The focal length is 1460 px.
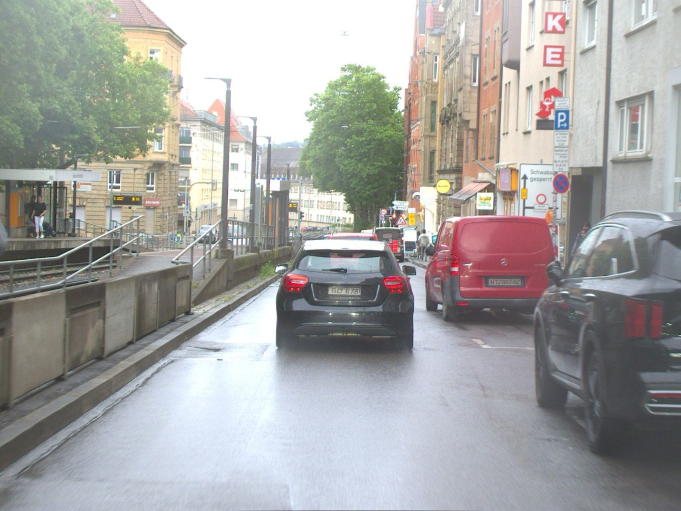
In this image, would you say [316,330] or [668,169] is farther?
[668,169]

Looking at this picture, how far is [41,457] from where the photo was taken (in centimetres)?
993

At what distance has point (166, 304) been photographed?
61.6 ft

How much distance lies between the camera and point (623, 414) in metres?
9.16

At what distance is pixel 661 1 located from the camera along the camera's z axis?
3158 cm

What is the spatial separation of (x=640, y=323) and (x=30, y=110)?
60.3 meters

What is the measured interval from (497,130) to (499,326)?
1714 inches

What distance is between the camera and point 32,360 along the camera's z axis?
1104 centimetres

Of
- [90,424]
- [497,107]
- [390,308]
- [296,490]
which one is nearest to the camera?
[296,490]

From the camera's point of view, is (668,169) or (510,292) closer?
(510,292)

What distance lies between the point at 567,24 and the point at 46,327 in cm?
2897

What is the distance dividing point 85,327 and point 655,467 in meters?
5.78

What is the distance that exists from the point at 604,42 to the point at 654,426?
29.1 metres

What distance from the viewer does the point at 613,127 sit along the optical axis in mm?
35017

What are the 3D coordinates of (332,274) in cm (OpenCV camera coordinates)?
(-9, 23, 1790)

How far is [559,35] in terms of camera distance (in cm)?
4392

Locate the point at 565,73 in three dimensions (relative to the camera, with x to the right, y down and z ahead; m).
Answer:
(6.63, -5.35, 43.01)

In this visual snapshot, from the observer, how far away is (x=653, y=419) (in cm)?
909

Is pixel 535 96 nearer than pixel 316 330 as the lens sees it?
No

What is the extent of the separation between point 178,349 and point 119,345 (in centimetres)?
241

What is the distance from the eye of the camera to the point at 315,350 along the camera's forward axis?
17.9 m

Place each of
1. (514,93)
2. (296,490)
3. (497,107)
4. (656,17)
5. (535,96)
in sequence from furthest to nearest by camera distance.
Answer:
(497,107), (514,93), (535,96), (656,17), (296,490)

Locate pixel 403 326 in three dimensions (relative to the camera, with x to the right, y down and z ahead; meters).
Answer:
(0.77, 0.86, 17.86)
